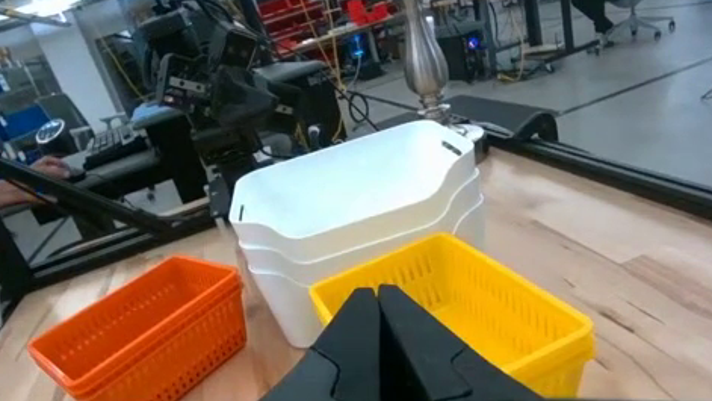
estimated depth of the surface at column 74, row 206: 0.698 metres
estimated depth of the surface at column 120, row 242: 0.769 metres
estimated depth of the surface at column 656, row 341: 0.326 metres
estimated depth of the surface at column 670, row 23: 5.040 metres
